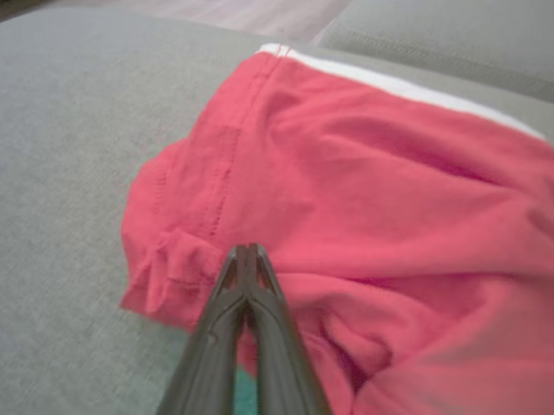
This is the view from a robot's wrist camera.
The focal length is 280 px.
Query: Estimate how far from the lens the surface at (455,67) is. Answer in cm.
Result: 39.4 cm
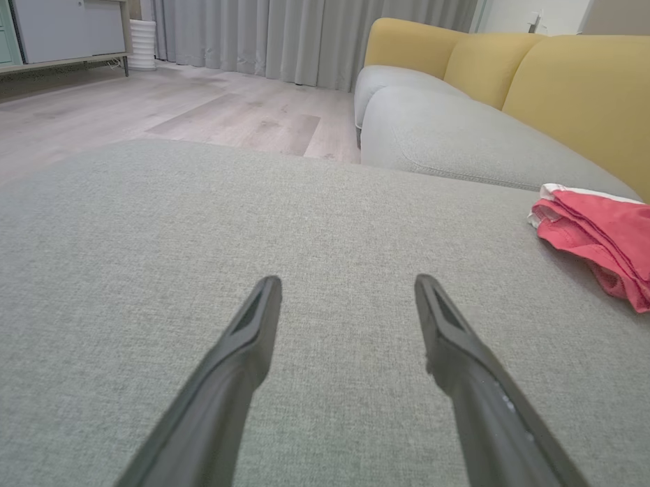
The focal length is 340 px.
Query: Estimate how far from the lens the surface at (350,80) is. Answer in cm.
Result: 361.9 cm
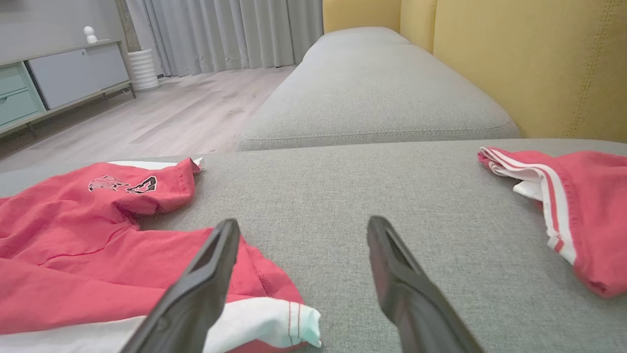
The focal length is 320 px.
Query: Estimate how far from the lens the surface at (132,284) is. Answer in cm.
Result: 21.3 cm
